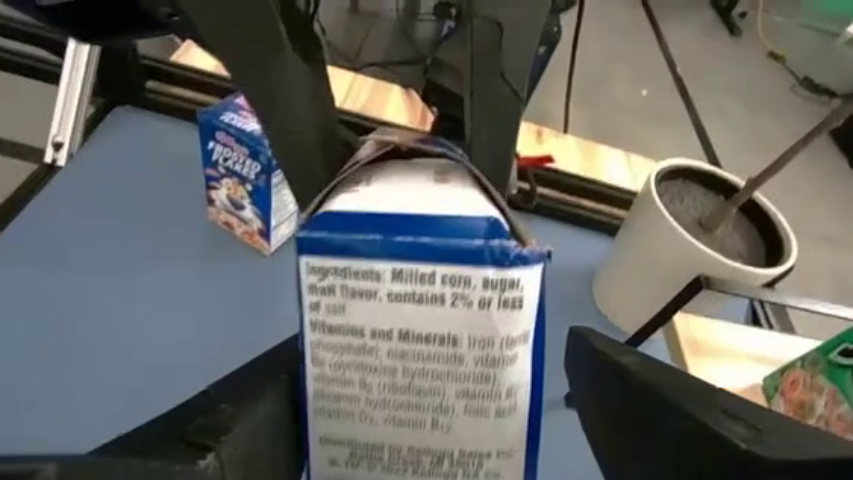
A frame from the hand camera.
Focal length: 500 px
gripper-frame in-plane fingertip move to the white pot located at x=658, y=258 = 20 cm right, 8 cm down.
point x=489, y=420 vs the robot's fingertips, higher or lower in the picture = Lower.
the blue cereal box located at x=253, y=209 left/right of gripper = Left.
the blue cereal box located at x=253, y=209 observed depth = 42 cm.
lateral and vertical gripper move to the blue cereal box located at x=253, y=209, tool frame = 14 cm left, 4 cm down.
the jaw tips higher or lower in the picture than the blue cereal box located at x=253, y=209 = Lower.
